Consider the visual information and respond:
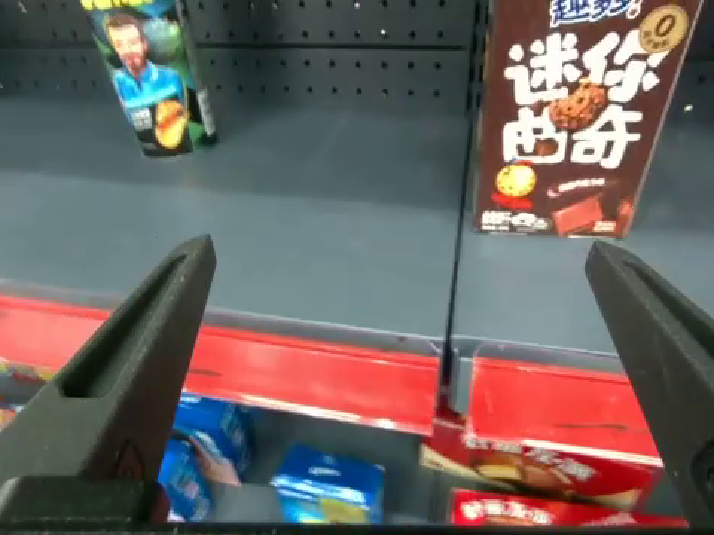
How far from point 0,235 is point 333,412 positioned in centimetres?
25.0

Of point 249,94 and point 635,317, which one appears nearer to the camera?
point 635,317

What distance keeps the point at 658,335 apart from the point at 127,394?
0.094 m

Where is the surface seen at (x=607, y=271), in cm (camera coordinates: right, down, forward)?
(5.8, 0.1, 11.0)

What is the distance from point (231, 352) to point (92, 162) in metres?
0.255

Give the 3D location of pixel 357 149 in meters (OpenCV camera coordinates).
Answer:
(0.001, -0.092, 0.379)

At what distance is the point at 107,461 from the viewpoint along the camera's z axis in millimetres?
70

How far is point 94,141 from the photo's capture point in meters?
0.435

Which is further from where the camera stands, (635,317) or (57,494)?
(635,317)

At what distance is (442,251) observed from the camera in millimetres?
271

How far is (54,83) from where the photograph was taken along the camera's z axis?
52.3 cm

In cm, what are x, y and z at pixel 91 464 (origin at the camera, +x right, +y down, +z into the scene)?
(-3.6, 2.6, 6.6)

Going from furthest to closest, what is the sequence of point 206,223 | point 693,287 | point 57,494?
point 206,223 → point 693,287 → point 57,494

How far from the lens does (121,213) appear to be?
0.330 metres

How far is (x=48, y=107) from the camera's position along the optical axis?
0.504m

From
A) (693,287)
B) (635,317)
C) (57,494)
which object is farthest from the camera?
(693,287)

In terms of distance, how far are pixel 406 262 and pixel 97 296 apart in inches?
6.53

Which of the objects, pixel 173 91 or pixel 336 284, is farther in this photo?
pixel 173 91

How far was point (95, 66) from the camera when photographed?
1.626 ft

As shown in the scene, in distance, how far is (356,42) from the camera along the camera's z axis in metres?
0.412

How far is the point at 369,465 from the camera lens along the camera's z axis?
0.463m

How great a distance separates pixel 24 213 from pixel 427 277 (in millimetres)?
284

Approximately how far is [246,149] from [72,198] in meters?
0.130
